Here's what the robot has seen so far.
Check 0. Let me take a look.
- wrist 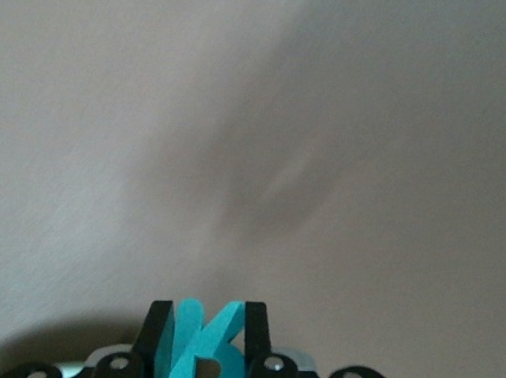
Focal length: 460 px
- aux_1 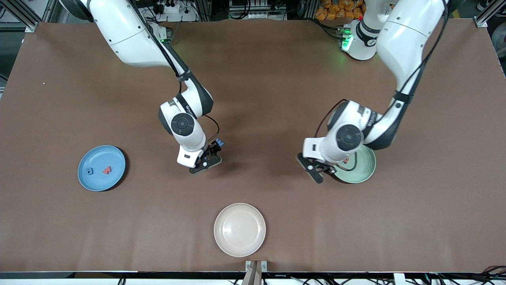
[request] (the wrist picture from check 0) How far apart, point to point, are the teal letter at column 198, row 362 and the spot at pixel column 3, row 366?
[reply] Approximately 11.5 cm.
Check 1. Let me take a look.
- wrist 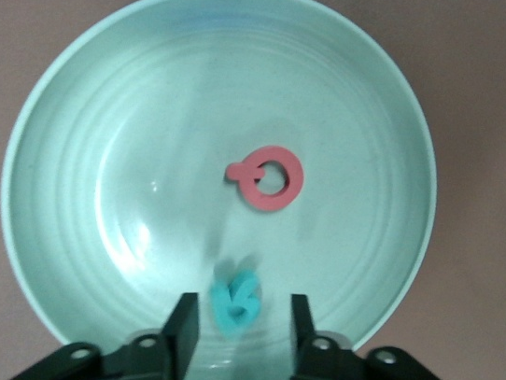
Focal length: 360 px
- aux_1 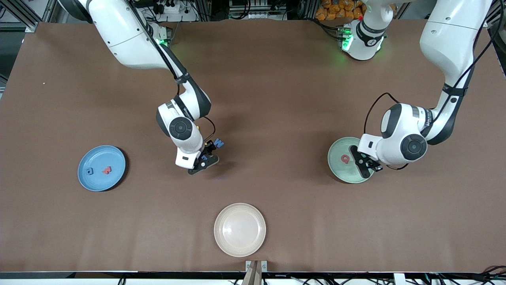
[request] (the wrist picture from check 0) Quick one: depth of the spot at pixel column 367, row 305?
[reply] Approximately 23.1 cm.
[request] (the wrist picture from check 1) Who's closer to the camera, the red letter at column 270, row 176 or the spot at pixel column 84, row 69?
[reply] The spot at pixel column 84, row 69.
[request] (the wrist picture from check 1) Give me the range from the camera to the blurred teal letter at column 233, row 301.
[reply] Approximately 19.5 cm.
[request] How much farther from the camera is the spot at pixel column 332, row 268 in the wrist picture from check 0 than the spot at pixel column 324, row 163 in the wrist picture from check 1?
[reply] 3.2 cm.
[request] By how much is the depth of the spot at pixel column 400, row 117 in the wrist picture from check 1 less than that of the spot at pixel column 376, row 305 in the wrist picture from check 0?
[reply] 5.2 cm.
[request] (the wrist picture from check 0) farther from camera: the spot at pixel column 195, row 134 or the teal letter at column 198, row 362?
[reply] The spot at pixel column 195, row 134.
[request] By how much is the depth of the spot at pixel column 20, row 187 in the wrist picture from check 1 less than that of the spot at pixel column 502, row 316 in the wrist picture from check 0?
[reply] 8.4 cm.
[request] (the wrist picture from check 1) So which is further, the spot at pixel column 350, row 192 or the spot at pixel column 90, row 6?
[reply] The spot at pixel column 350, row 192.
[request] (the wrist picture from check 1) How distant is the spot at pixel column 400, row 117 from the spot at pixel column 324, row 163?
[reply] Approximately 4.5 cm.
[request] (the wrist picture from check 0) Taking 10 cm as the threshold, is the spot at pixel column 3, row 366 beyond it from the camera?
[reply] Yes.
